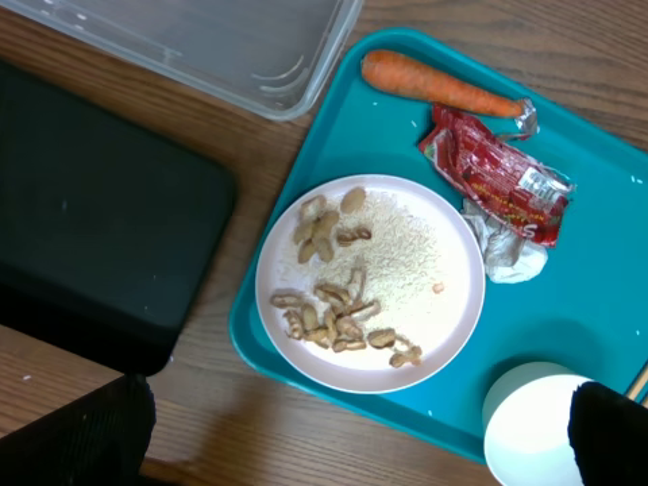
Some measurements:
To bring the red wrapper into the middle of the view after focusing on the carrot, should I tell the operator to pan left or right? right
If the carrot were mistakenly moved to exactly where the red wrapper is, would it shift to the right or left? right
